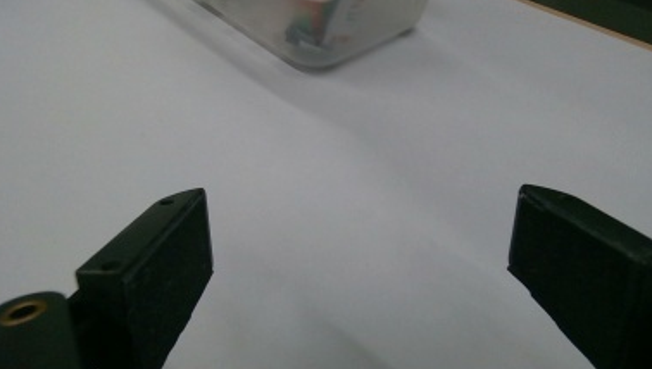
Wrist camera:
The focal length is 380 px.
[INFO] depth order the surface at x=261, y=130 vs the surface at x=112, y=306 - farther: The surface at x=261, y=130
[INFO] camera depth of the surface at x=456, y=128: 22 cm
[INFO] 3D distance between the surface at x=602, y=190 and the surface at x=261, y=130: 19 cm
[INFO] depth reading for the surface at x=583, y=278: 7 cm
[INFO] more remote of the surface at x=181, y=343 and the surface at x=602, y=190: The surface at x=602, y=190
